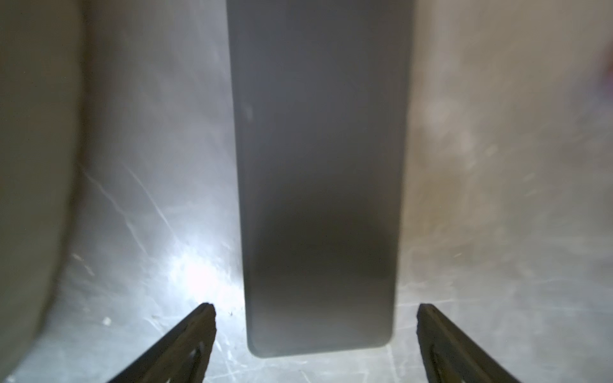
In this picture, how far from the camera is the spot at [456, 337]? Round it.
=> It's 7 centimetres away.
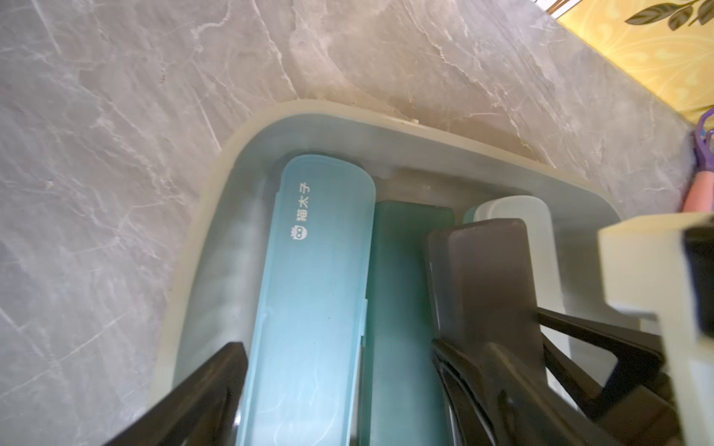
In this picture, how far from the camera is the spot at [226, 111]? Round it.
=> It's 19 centimetres away.
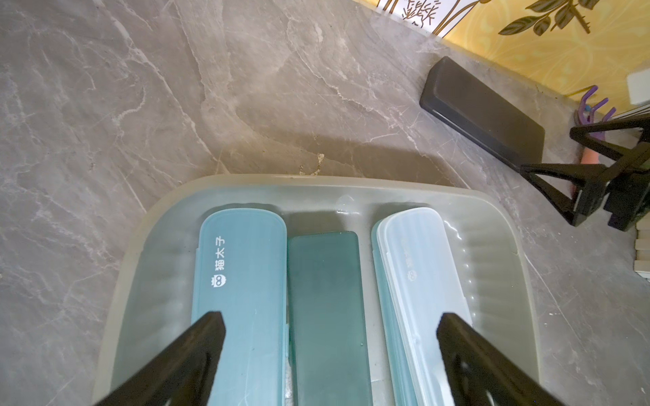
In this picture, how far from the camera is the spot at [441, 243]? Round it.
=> It's 24 centimetres away.
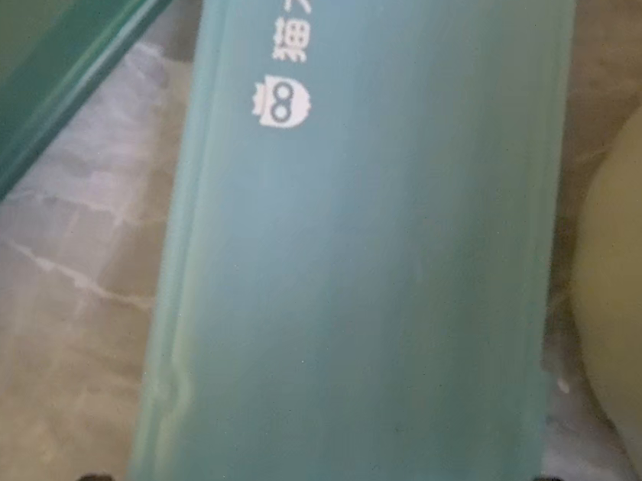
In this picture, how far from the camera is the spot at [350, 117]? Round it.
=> It's 10 centimetres away.
